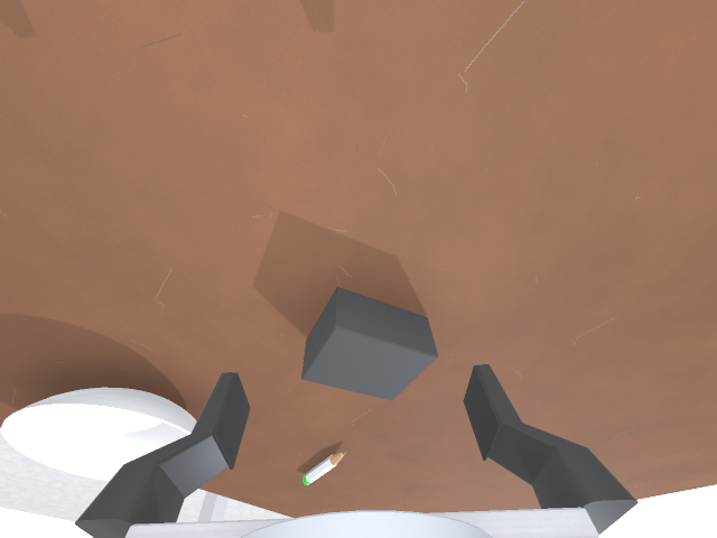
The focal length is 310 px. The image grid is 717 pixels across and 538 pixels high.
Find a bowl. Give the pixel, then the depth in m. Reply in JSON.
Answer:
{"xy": [95, 429], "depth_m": 0.254}

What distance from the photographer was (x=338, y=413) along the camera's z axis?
26.2 cm

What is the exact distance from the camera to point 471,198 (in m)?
0.142

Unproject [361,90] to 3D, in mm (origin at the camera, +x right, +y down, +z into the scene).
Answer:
(1, -66, 114)

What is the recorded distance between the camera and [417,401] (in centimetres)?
25.4

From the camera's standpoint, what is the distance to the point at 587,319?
19.7cm

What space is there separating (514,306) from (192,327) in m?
0.200

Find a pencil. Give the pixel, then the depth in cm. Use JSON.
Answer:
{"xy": [323, 467], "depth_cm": 31.4}

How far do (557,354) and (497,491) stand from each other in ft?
0.969

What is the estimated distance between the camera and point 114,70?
0.354 feet

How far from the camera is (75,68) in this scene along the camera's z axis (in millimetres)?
107

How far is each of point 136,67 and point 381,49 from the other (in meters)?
0.086

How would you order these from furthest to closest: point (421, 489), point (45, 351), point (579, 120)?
point (421, 489) > point (45, 351) > point (579, 120)

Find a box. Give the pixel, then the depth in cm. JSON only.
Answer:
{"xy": [368, 346], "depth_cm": 15.9}

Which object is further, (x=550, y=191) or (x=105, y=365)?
(x=105, y=365)

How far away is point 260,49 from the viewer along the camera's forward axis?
0.106 metres

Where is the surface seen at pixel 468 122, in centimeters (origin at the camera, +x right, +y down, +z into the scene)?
(4.4, -5.8, 12.2)

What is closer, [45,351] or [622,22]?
[622,22]

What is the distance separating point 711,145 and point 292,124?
176 mm

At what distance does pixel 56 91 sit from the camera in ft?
0.366
